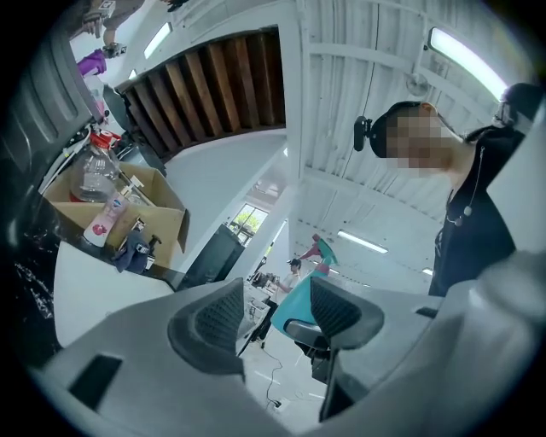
distance from camera to pixel column 322, row 155?

Roughly 1.75 m

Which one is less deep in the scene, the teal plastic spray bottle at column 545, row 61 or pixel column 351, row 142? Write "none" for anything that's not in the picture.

none

between pixel column 200, row 192 and pixel column 336, row 153 which is further from camera

Pixel column 336, row 153

Find the depth of the bottle at column 299, row 294. Write "none" for anything that's not in the picture.

Roughly 0.20 m

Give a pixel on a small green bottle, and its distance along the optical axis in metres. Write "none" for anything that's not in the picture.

none

